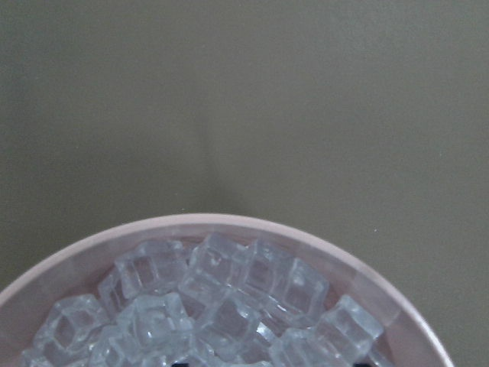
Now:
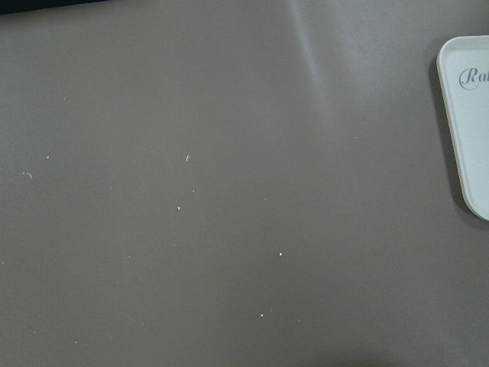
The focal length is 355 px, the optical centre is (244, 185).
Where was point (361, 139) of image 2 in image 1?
out of view
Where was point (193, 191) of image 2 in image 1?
out of view
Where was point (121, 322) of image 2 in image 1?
out of view
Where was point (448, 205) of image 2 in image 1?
out of view
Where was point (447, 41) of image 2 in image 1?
out of view
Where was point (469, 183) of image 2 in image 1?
out of view
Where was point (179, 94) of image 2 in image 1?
out of view
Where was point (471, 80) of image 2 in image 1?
out of view
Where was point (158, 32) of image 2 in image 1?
out of view
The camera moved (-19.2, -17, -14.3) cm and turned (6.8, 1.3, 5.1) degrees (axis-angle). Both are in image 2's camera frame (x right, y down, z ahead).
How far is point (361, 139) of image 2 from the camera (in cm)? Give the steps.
In image 1: out of view, so can't triangulate
Estimated depth ≈ 40.2 cm
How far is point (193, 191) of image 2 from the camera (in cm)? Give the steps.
In image 1: out of view, so can't triangulate
Estimated depth ≈ 38.0 cm
